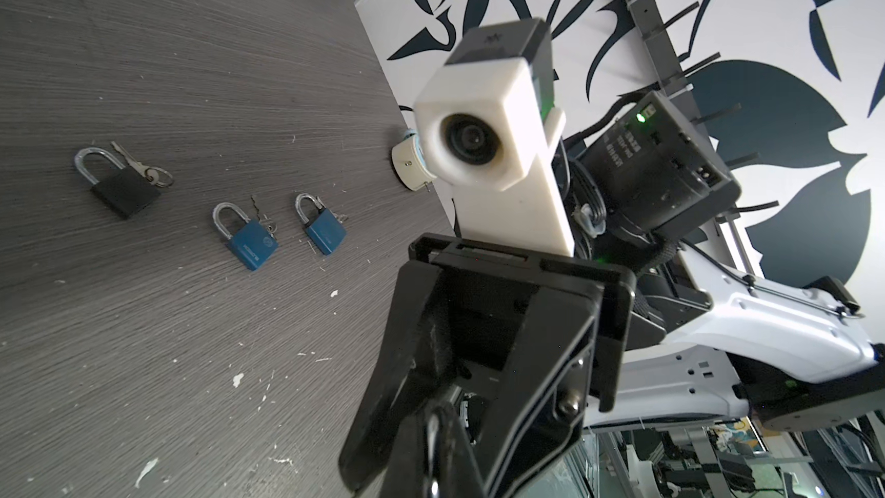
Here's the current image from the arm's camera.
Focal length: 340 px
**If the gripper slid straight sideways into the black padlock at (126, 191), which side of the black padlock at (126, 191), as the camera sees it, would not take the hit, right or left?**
left

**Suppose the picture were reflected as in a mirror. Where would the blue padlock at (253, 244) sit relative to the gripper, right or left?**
right

